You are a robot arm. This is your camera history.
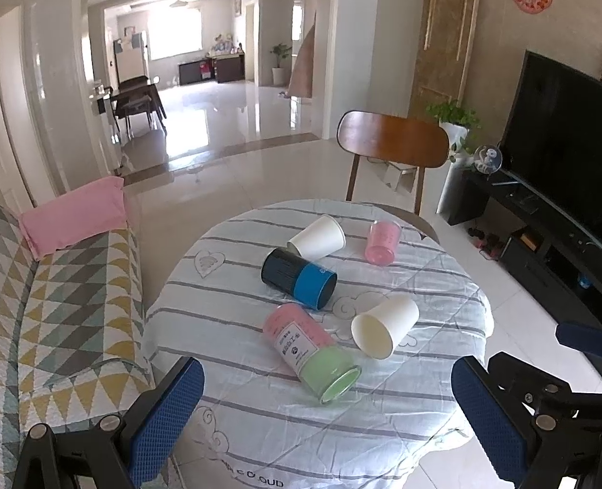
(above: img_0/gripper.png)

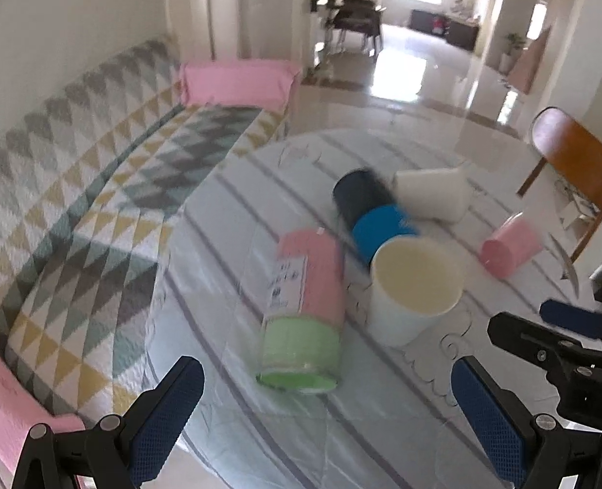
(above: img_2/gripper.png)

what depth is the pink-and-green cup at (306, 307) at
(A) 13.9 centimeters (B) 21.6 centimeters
B

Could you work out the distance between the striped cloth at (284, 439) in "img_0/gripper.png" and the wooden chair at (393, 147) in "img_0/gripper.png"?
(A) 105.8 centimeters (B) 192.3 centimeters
A

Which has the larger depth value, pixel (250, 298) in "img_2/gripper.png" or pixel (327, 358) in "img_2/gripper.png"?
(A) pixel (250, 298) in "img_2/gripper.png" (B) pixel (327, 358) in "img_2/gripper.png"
A

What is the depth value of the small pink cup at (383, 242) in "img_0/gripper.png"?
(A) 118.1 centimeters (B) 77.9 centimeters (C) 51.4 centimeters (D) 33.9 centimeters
C

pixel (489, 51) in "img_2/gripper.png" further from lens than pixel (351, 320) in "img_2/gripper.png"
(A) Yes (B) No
A

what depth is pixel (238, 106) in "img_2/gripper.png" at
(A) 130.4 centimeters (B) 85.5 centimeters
A

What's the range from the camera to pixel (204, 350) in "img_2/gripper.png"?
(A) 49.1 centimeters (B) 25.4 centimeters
B

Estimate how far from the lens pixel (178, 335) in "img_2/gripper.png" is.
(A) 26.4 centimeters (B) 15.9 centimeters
A

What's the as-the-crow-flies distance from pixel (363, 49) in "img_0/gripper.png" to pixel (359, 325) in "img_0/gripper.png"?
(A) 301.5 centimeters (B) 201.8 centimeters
A

